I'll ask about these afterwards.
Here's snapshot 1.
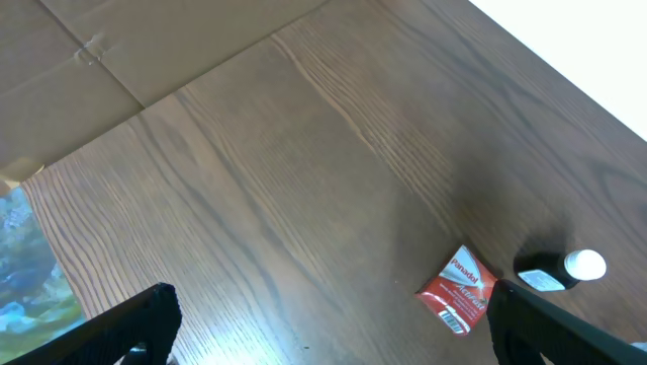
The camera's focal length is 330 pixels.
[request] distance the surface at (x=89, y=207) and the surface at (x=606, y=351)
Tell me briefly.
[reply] Somewhere around 57.5 centimetres.
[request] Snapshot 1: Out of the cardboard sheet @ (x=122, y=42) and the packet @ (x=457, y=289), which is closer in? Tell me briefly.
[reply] The packet, it seems.
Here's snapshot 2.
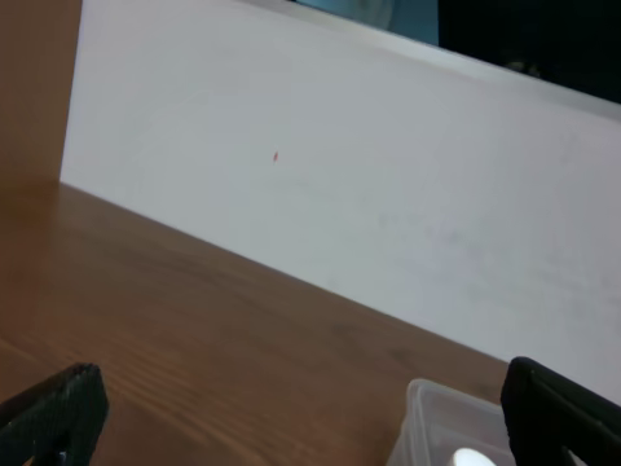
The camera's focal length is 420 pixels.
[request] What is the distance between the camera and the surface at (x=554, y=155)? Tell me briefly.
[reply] Around 55.3 centimetres.
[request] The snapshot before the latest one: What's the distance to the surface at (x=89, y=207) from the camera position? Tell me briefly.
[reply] That's 47.5 centimetres.
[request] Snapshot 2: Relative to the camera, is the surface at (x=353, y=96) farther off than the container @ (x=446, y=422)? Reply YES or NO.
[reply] YES
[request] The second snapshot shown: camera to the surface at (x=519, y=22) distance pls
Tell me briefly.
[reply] I'd estimate 55.3 centimetres.
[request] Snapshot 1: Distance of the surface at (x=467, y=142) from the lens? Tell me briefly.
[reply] Roughly 51.1 centimetres from the viewpoint.
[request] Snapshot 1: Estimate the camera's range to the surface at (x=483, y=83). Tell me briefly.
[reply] About 55.1 centimetres.
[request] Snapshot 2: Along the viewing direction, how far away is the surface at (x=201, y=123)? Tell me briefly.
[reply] Estimated at 63.4 centimetres.
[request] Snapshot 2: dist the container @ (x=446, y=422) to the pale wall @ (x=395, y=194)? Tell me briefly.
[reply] About 34.3 centimetres apart.
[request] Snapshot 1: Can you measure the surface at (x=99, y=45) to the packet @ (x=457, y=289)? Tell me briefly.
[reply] Straight line: 63.8 centimetres.
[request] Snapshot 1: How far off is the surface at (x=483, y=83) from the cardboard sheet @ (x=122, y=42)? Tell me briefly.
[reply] Estimated: 59.5 centimetres.
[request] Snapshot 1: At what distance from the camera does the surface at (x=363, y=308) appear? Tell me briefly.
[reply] Close to 42.6 centimetres.
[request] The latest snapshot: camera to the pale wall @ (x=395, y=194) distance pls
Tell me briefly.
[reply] Maybe 60.4 centimetres.
